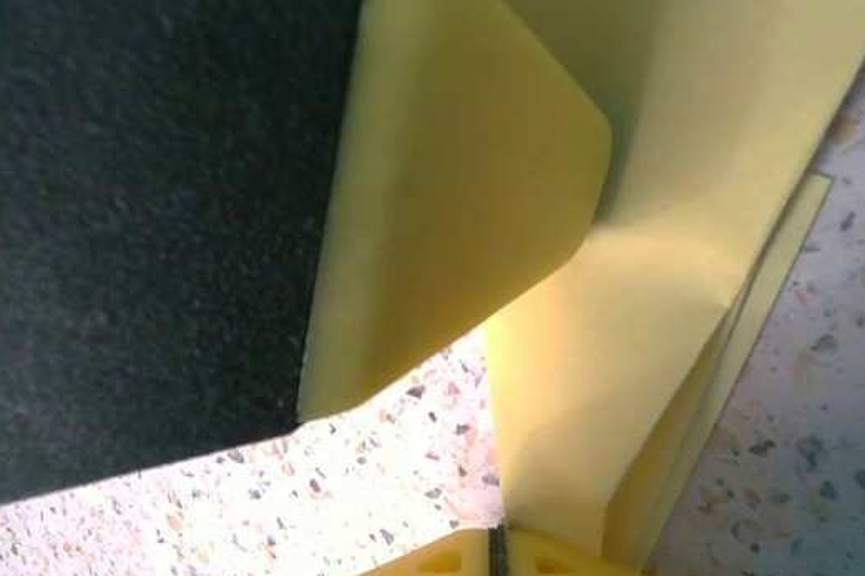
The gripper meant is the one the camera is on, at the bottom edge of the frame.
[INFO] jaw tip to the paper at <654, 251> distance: 5.0 centimetres
